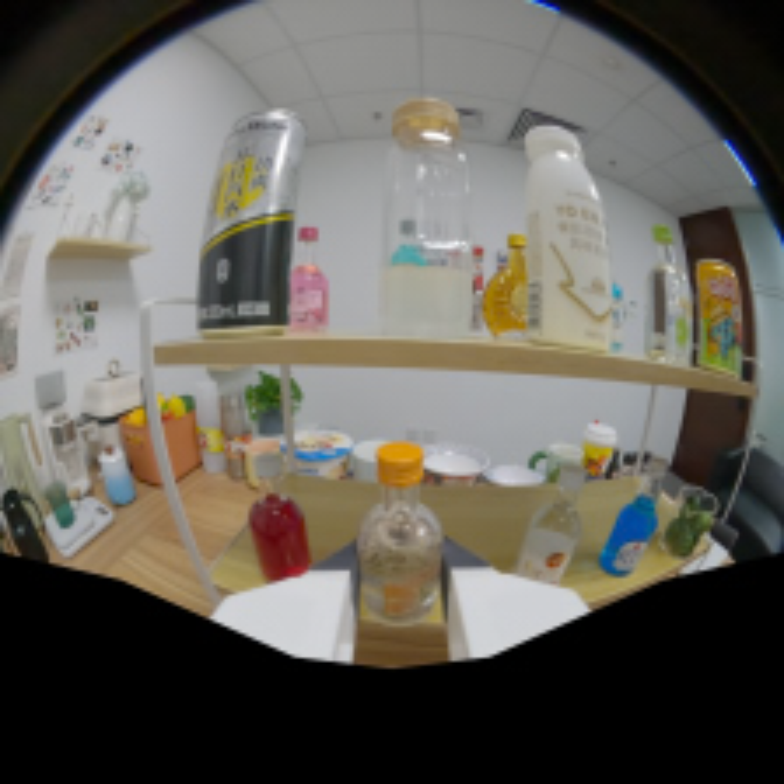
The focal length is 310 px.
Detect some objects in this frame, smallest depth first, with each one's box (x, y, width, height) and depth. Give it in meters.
- black and silver can: [196, 108, 108, 228], 0.121 m
- white bottle: [525, 126, 87, 228], 0.122 m
- glass bottle with cork lid: [382, 98, 90, 238], 0.127 m
- clear glass bottle: [514, 444, 70, 140], 0.155 m
- red liquid bottle: [248, 452, 64, 129], 0.166 m
- yellow liquid bottle: [483, 234, 45, 102], 0.234 m
- pink bottle: [290, 228, 39, 104], 0.243 m
- white bottle: [196, 378, 32, 94], 0.600 m
- green potted plant: [245, 371, 59, 63], 1.320 m

